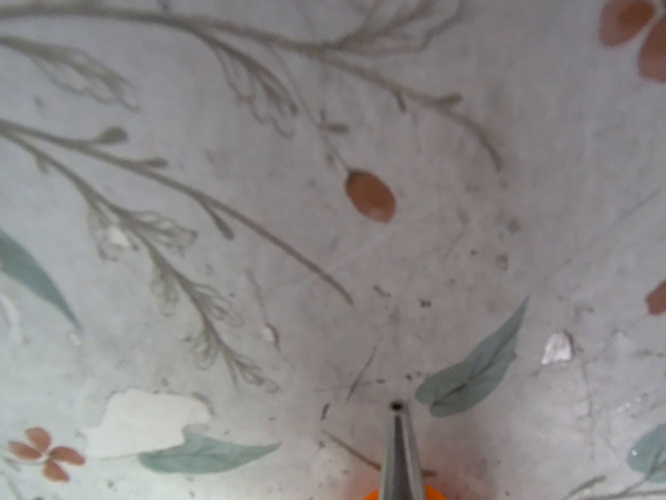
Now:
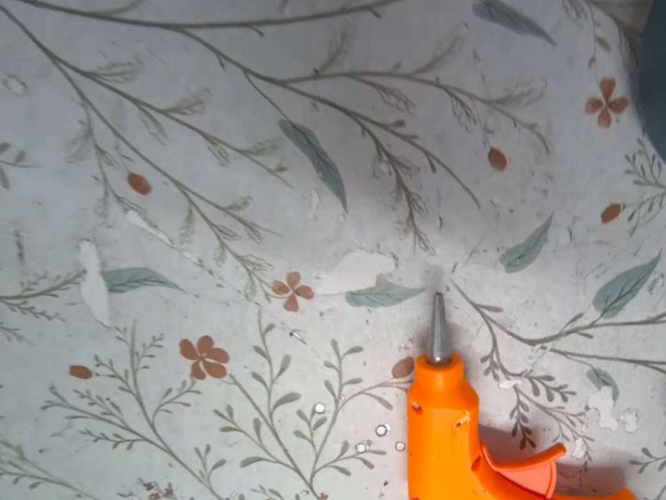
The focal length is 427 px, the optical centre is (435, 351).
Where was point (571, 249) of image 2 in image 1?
[575, 369]
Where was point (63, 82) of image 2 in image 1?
out of view
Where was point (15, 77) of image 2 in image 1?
out of view
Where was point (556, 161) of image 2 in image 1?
[526, 183]
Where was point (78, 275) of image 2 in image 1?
out of view
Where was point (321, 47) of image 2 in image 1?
out of view
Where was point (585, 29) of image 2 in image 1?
out of view
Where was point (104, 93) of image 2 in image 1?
out of view
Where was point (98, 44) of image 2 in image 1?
out of view
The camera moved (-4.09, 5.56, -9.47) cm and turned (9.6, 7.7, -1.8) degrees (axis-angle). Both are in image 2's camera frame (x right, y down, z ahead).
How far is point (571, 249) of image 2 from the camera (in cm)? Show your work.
In image 1: (575, 369)
Lens distortion: small
With the camera's turn undone = (575, 369) rotated by (-9.6, -7.7, 1.8) degrees = (514, 444)
Shift in y = 444 - 249 = 195 px
Pixels from centre = 444 - 351 = 93 px
Depth = (focal length · move down - pixels from centre · move ahead) / shift = (427 · 5.56 - 93 · (-9.47)) / 195 = (2374.12 - (-880.71)) / 195 = 3254.83 / 195 = 16.7 cm
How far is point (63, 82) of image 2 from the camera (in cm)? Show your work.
In image 1: out of view, so can't triangulate
Depth by eye ≈ 14.3 cm
